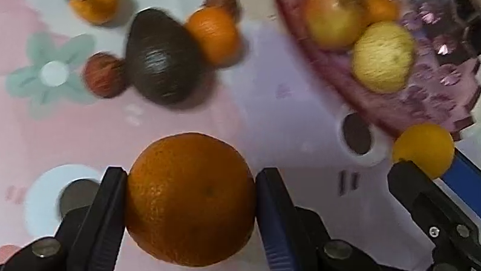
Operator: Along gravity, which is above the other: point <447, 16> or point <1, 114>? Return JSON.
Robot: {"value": "point <447, 16>"}
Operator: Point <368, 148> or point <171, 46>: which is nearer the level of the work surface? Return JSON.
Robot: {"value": "point <368, 148>"}
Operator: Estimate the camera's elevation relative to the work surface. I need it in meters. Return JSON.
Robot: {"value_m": 0.267}
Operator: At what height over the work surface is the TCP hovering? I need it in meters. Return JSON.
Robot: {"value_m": 0.137}
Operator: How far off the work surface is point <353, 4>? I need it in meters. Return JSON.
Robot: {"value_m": 0.064}
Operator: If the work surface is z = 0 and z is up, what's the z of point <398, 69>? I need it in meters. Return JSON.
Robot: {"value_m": 0.058}
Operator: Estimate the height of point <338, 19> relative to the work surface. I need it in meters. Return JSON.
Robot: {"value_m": 0.055}
